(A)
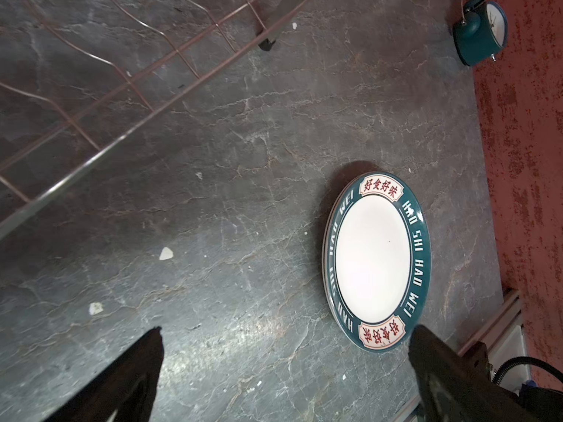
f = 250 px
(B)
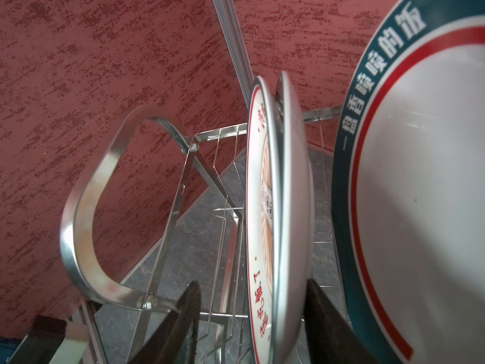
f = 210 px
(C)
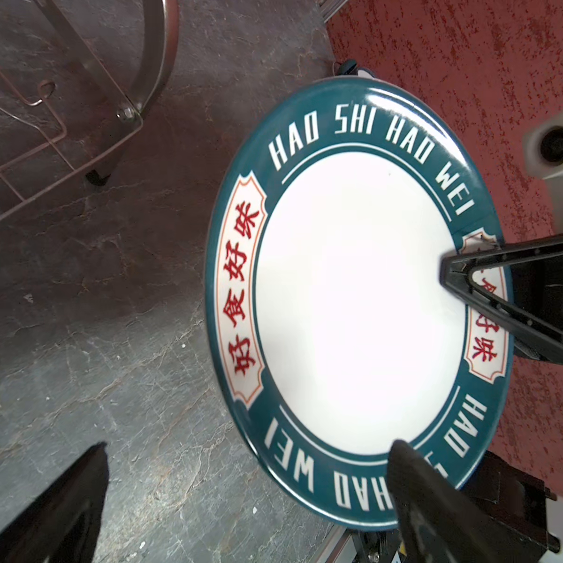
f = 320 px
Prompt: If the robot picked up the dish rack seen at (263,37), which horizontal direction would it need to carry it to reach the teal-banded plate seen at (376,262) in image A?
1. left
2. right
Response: 2. right

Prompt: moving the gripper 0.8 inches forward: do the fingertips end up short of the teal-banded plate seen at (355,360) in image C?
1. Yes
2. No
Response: 1. Yes

